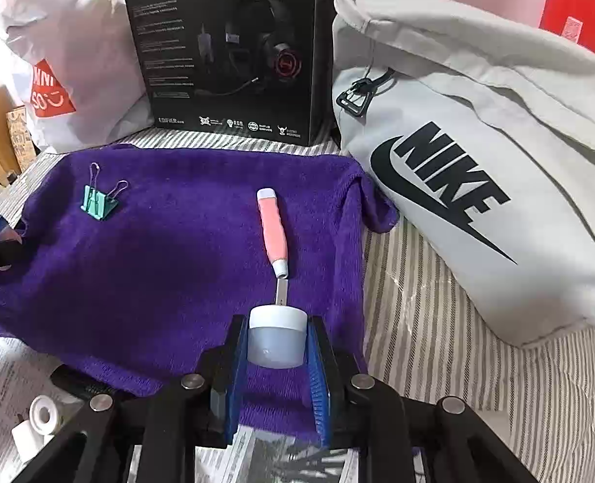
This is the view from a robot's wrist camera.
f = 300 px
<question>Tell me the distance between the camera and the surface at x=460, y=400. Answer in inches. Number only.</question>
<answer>2.6</answer>
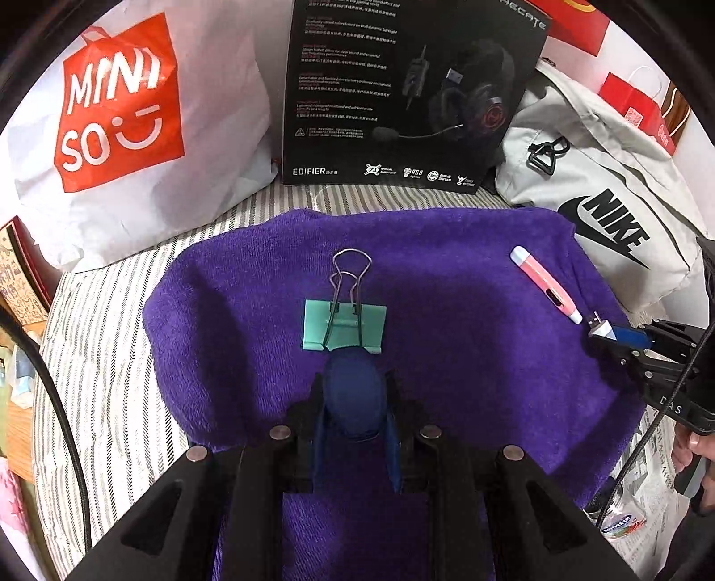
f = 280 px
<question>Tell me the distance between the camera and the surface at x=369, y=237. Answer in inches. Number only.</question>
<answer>6.5</answer>
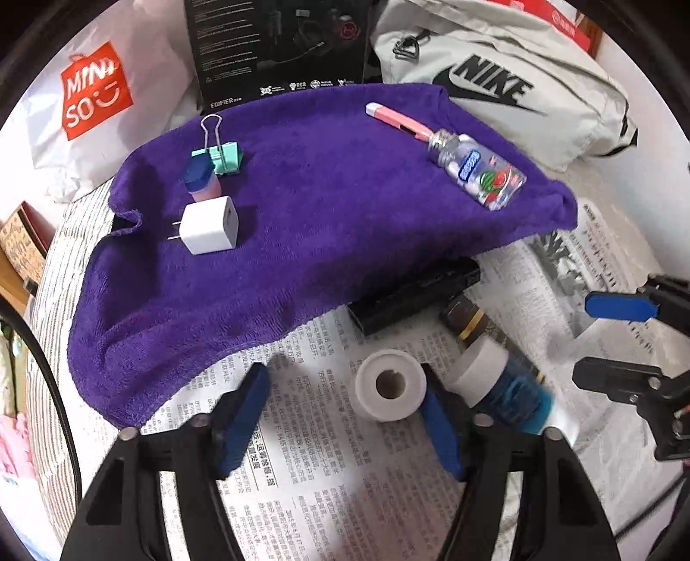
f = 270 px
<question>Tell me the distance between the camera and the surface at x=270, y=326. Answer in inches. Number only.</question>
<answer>4.7</answer>
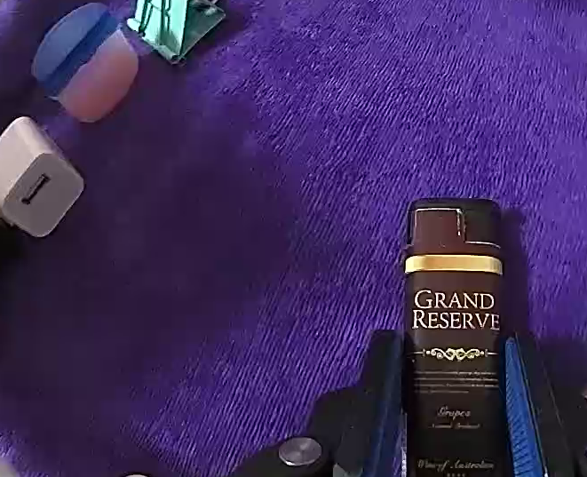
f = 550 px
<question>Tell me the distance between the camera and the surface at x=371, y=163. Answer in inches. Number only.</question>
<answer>6.1</answer>
